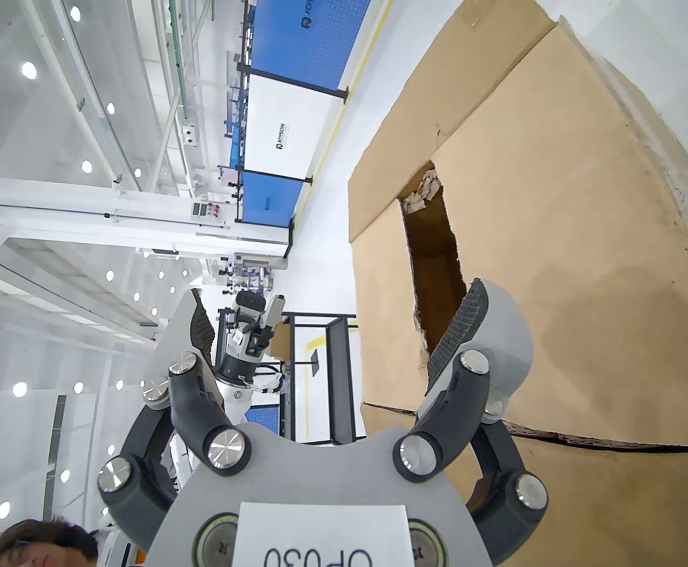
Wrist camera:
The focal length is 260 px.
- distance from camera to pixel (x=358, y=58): 2.45 m
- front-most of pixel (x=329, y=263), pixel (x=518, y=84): pixel (x=518, y=84)
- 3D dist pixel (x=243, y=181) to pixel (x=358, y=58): 2.15 m
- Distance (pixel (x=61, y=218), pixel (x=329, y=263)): 3.20 m
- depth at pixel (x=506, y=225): 0.17 m
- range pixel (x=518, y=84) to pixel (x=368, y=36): 2.95 m
